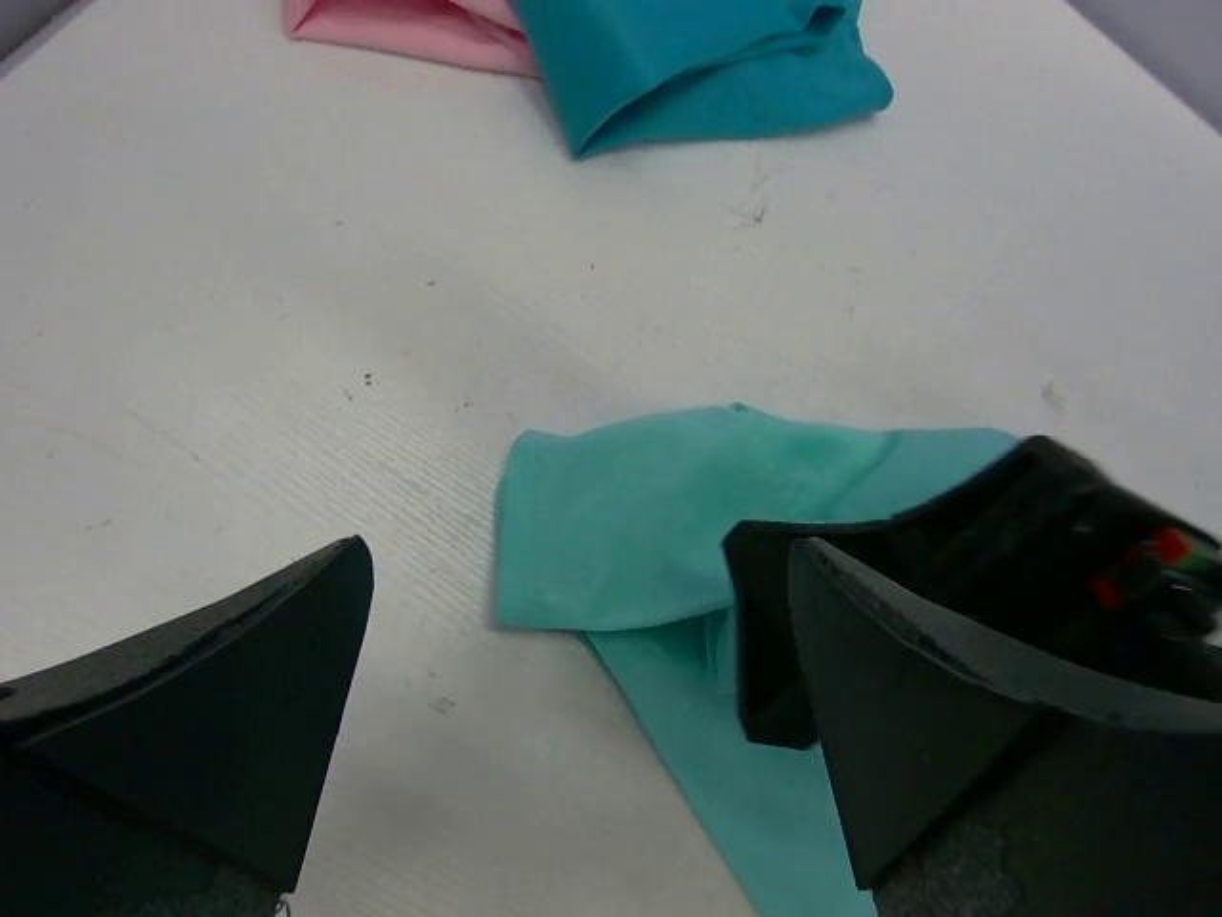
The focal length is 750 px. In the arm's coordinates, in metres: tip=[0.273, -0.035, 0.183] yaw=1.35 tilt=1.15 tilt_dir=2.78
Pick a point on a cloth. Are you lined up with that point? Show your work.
Cloth: at (638, 71)
Going straight down, the gripper lands at: (478, 603)
Gap right in the picture ≈ 0.049 m
Gap up in the picture ≈ 0.222 m
Picture right, in the arm's axes = (cos(yaw), sin(yaw)) = (cos(1.35), sin(1.35)) = (0.219, 0.976)
Picture up, in the arm's axes = (-sin(yaw), cos(yaw)) = (-0.976, 0.219)
Move = gap right · picture right + gap up · picture up = 0.049 · (0.219, 0.976) + 0.222 · (-0.976, 0.219) = (-0.206, 0.096) m
Target = tip + move = (0.273, -0.035) + (-0.206, 0.096) = (0.067, 0.061) m
Length of the move = √((-0.206)² + 0.096²) = 0.227 m
Lined up (within 0.02 m)? 0.227 ≥ 0.02, so no
